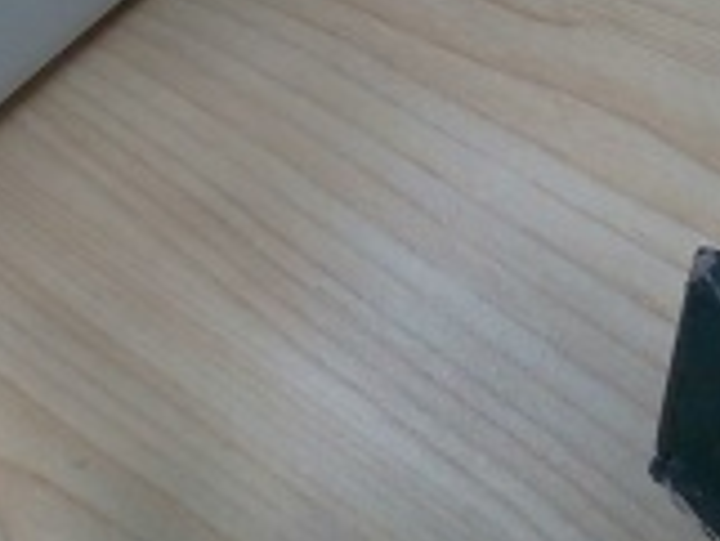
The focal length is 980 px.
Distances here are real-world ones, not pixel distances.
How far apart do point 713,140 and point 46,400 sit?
116 millimetres

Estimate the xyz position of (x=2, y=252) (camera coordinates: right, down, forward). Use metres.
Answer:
(-0.065, -0.003, 0.168)

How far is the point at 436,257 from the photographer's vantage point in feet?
0.527

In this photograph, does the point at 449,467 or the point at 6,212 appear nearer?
the point at 449,467

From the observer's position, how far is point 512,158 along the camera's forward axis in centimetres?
17.1

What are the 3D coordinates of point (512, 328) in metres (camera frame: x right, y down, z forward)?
(0.022, 0.009, 0.152)

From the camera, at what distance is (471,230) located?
0.163m

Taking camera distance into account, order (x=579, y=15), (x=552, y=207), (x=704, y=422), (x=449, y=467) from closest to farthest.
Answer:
(x=704, y=422) → (x=449, y=467) → (x=552, y=207) → (x=579, y=15)

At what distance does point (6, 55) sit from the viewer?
0.178m

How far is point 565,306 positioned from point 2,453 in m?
0.089

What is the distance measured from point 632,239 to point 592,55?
41 mm

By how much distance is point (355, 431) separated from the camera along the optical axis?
0.472 feet

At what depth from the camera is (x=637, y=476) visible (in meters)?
0.137

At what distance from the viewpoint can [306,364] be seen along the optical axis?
0.151 meters

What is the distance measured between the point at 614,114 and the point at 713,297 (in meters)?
0.089

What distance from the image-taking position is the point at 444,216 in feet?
0.542

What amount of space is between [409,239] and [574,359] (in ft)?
0.107

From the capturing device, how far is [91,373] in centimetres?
15.3

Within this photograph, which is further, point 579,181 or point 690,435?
point 579,181

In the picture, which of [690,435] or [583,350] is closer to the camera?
[690,435]

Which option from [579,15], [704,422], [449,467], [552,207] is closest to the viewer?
[704,422]

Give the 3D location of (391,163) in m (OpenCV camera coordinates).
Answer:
(0.005, -0.019, 0.173)

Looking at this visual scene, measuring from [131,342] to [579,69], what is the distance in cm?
9.3
